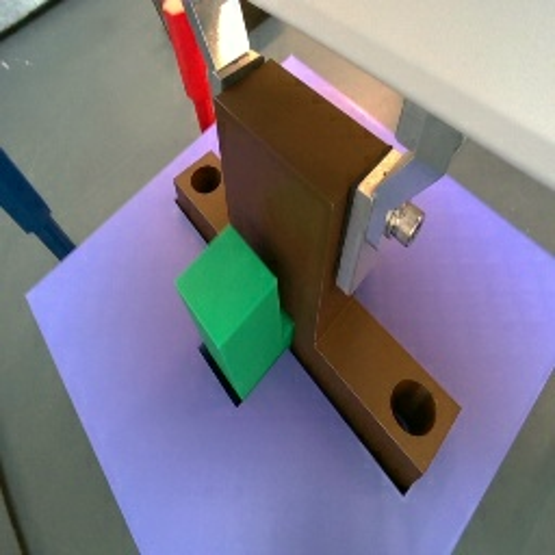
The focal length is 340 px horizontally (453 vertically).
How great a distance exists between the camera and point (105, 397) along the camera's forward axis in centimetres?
17.8

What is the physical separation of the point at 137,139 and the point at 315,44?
201 millimetres

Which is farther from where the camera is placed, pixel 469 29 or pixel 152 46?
pixel 152 46

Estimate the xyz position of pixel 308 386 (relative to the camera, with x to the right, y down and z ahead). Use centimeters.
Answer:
(1.9, 4.1, 17.2)

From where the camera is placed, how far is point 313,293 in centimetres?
14.6

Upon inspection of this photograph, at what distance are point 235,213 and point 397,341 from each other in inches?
3.85

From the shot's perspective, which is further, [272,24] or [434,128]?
[272,24]

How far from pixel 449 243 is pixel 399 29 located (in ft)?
0.508

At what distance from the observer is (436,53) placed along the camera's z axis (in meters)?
0.061

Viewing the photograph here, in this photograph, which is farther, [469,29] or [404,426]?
[404,426]

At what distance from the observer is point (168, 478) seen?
161 mm

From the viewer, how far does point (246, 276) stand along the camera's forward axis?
0.448 ft

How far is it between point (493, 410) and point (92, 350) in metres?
0.209

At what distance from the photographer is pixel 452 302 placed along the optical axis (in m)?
0.182

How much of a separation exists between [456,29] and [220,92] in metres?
0.101

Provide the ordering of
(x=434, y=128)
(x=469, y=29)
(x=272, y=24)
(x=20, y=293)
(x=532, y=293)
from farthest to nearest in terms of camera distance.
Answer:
1. (x=272, y=24)
2. (x=20, y=293)
3. (x=532, y=293)
4. (x=434, y=128)
5. (x=469, y=29)

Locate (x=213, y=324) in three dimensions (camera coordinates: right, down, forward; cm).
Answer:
(-2.2, 1.3, 13.0)

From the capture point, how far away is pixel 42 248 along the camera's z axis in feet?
0.955

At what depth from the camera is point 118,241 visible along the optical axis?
0.711 feet

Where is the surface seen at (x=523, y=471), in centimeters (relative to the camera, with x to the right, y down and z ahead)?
(14.7, 8.4, 19.5)

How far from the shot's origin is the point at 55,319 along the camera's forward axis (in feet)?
0.653

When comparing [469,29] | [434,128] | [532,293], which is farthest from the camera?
[532,293]

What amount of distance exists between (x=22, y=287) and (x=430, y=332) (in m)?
0.306
